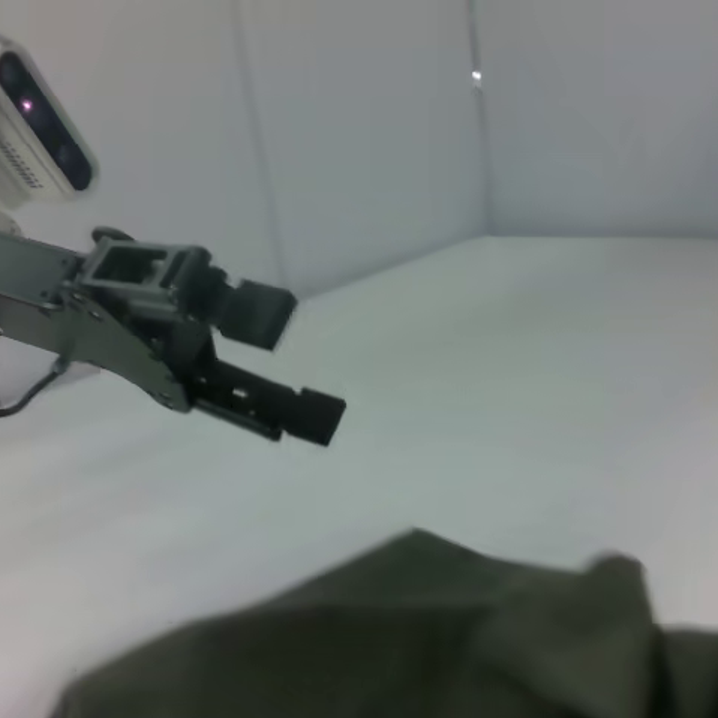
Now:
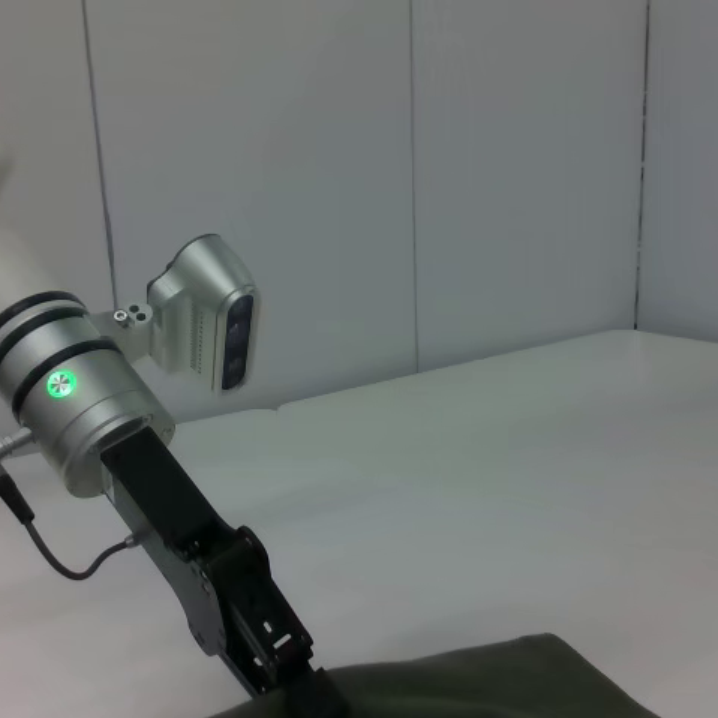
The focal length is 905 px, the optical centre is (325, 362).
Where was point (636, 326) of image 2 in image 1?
[493, 233]
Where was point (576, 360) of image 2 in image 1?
[441, 272]
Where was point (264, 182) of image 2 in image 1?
[101, 129]
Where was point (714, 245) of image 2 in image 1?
[556, 143]
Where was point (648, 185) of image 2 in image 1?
[489, 91]
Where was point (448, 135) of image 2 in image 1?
[286, 62]
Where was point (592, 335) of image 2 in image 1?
[456, 246]
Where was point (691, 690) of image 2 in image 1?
[553, 555]
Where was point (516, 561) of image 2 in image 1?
[390, 467]
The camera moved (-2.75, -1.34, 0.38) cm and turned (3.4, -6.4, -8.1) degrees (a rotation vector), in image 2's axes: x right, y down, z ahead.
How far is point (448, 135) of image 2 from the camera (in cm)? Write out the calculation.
Same point in image 1: (286, 62)
Lens distortion: small
Without the rotation = (286, 62) rotated by (-3.4, 6.4, 8.1) degrees = (425, 124)
Parallax in x = 425 - 448 = -23 px
Pixels from centre = 425 - 325 = 100 px
Depth = (focal length * move right - pixels from centre * move ahead) / parallax = (905 * (-2.75) - 100 * 0.38) / (-23) = (-2488.75 - 38) / (-23) = -2526.75 / (-23) = 109.9 cm
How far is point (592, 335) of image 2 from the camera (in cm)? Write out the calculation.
Same point in image 1: (456, 246)
Lens distortion: small
Without the rotation = (456, 246) rotated by (-3.4, 6.4, 8.1) degrees = (572, 325)
Parallax in x = 572 - 592 = -20 px
Pixels from centre = 572 - 325 = 247 px
Depth = (focal length * move right - pixels from centre * move ahead) / parallax = (905 * (-2.75) - 247 * 0.38) / (-20) = (-2488.75 - 93.86) / (-20) = -2582.61 / (-20) = 129.1 cm
